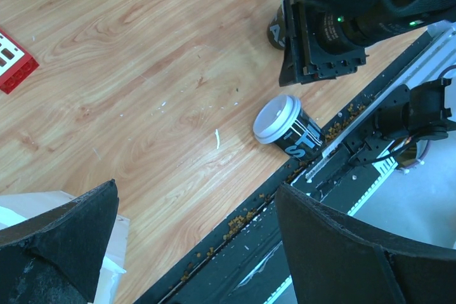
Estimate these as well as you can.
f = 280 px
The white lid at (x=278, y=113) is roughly 3.4 inches across.
